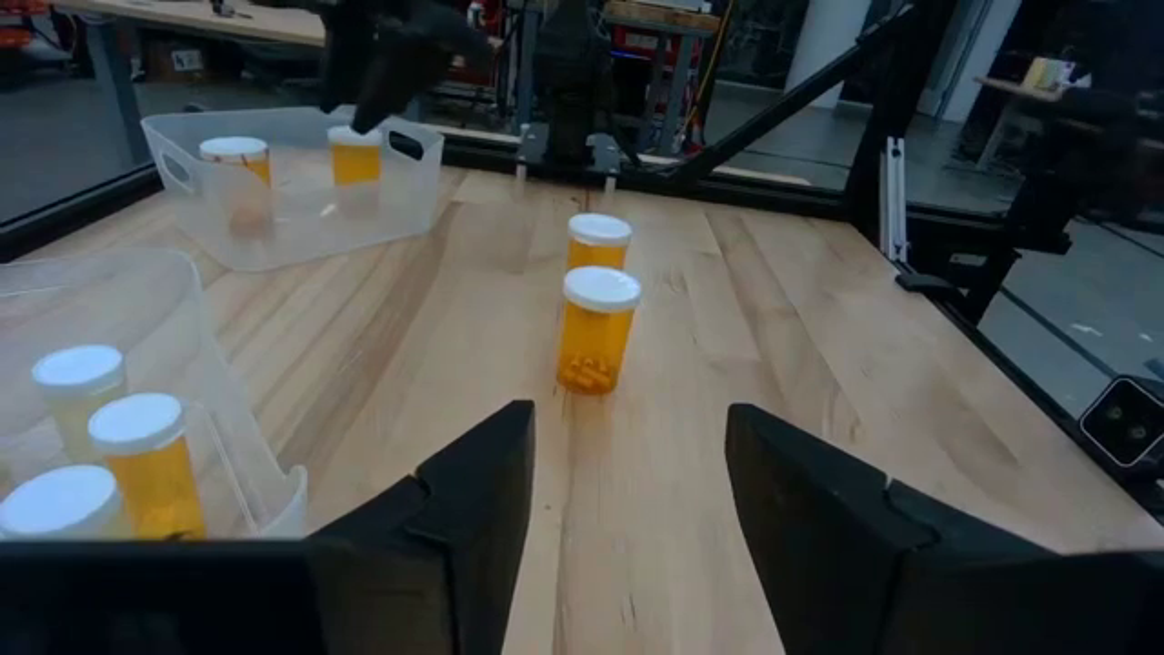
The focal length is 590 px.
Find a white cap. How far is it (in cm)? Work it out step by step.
Pixel: (601, 288)
Edges: (564, 289), (639, 289)
Size in pixels = 639 - 564 = 75 px
Real size ≈ 4.2 cm
Depth = focal length * real size / size in pixels = 590 * 4.2 / 75 = 33.0 cm
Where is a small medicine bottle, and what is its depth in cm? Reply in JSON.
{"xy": [79, 373], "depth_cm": 21.6}
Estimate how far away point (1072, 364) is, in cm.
221.8
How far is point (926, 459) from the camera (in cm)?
34.8
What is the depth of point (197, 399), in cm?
30.4
